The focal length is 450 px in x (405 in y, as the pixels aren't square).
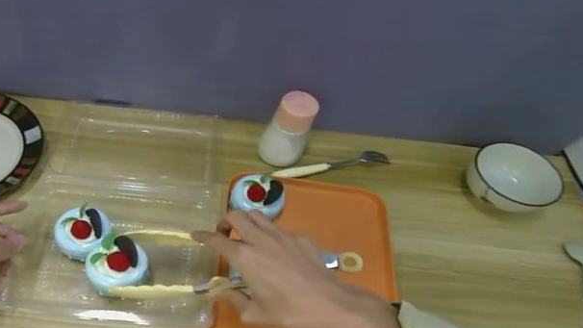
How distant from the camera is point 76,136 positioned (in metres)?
0.586

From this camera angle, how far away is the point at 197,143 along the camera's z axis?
63.4 cm

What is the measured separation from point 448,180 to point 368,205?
15.5 cm

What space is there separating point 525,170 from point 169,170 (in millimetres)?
501

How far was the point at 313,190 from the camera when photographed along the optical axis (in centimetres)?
63.3

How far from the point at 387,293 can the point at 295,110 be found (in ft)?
0.899

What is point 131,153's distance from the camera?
1.964 feet

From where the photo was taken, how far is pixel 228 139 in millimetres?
665

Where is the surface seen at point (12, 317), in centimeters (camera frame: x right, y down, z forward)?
(-30.4, 18.8, 43.0)

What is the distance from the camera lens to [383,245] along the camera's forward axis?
60.9cm

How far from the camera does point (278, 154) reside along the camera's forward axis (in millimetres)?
637

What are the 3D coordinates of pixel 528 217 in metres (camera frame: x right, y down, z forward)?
(0.321, 0.087, 0.723)

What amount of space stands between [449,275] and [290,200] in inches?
8.80

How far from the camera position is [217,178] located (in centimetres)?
62.7

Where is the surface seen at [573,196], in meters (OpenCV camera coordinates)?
(0.394, 0.057, 0.765)

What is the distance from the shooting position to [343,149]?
695mm
